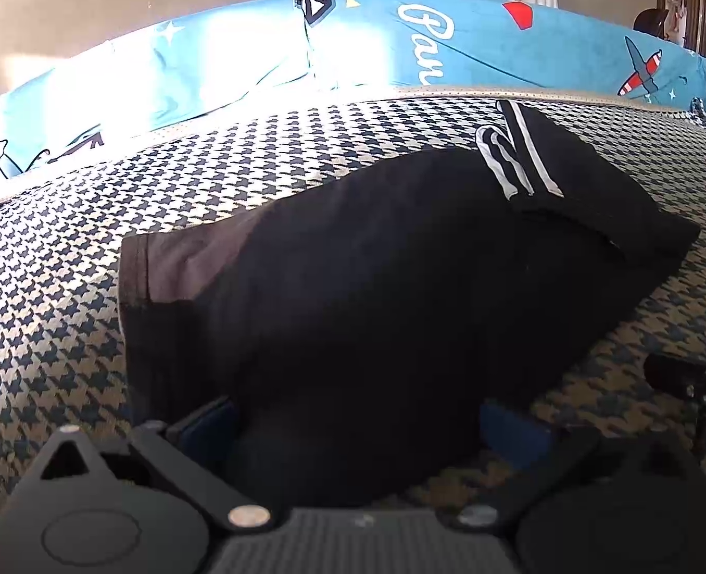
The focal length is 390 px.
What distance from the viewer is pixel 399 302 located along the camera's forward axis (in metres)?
0.192

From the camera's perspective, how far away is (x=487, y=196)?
0.847 feet

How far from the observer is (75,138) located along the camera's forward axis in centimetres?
42.7

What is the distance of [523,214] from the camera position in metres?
0.243

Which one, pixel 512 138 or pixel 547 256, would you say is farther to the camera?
pixel 512 138

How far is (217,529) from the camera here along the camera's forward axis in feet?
0.184

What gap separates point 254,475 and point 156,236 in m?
0.172

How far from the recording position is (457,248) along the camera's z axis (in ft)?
0.723

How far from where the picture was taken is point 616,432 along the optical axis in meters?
0.130

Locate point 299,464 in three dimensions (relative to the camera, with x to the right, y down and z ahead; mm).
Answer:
(-20, 66, 133)

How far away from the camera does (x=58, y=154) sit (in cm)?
42.4

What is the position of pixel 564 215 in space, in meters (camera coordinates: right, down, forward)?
(0.141, -0.050, 0.230)

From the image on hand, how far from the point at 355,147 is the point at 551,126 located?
0.181 meters

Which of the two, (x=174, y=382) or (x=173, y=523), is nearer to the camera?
(x=173, y=523)

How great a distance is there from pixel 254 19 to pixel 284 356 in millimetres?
485

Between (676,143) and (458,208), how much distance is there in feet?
1.530

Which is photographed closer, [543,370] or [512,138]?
[543,370]

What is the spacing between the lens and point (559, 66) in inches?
20.14

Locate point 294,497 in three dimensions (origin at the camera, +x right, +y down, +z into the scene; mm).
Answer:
(-21, 75, 123)

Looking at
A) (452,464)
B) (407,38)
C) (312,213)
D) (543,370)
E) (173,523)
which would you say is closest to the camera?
(173,523)

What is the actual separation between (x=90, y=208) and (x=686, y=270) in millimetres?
529

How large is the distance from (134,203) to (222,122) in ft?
0.613

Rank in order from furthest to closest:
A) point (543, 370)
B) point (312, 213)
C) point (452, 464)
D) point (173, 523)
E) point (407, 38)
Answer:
point (407, 38) → point (312, 213) → point (543, 370) → point (452, 464) → point (173, 523)
